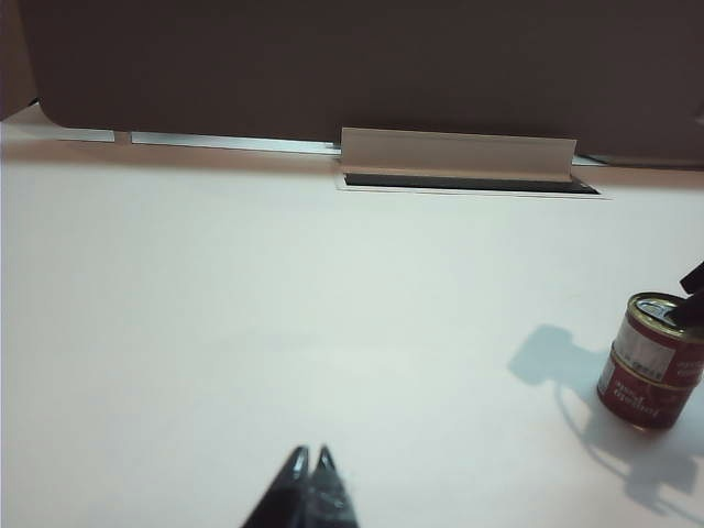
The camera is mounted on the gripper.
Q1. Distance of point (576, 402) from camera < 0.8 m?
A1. yes

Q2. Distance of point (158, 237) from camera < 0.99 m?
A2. yes

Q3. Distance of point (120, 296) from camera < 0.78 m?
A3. yes

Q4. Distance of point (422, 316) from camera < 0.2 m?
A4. no

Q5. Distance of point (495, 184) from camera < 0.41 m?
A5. no

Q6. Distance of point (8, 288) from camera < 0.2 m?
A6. no

